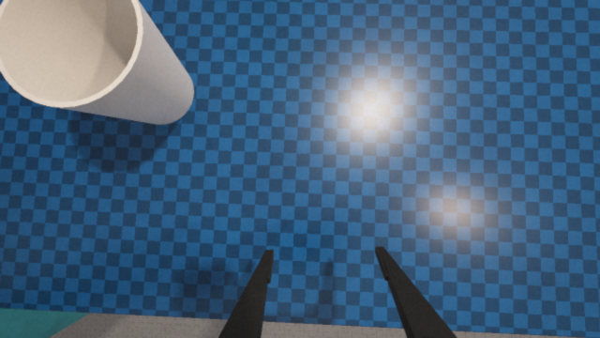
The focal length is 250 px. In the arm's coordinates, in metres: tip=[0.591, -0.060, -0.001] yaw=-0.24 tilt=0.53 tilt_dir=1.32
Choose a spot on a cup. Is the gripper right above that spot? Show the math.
Cup: at (93, 58)
Where the gripper would land: (318, 229)
Gap right in the image ≈ -0.175 m
Gap up in the image ≈ 0.147 m
Image right, in the arm's axes = (cos(yaw), sin(yaw)) = (cos(-0.24), sin(-0.24)) = (0.971, -0.238)
Image up, in the arm's axes = (-sin(yaw), cos(yaw)) = (0.238, 0.971)
Move = gap right × image right + gap up × image up = -0.175 × (0.971, -0.238) + 0.147 × (0.238, 0.971) = (-0.135, 0.184) m
New position = tip + move = (0.591, -0.060) + (-0.135, 0.184) = (0.456, 0.124) m
Length of the move = √((-0.135)² + 0.184²) = 0.228 m
Lined up (within 0.02 m)? 0.228 ≥ 0.02, so no
